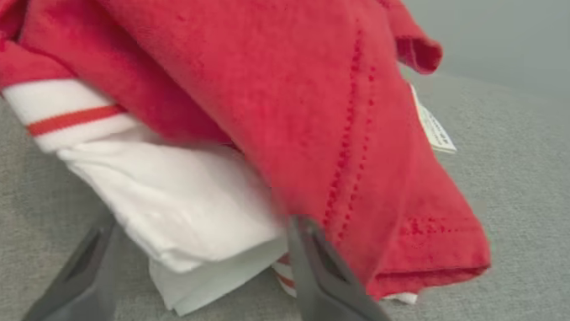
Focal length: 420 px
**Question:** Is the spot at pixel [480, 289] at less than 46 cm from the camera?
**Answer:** yes

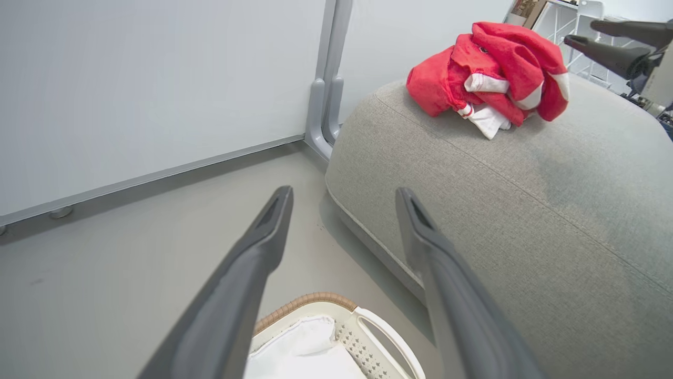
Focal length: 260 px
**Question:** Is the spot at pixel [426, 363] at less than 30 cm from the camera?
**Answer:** no

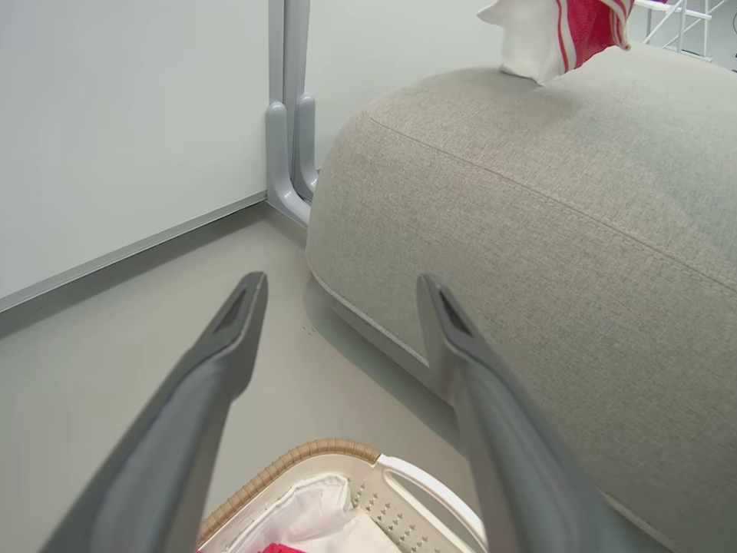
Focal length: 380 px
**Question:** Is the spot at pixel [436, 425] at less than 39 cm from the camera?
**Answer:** no

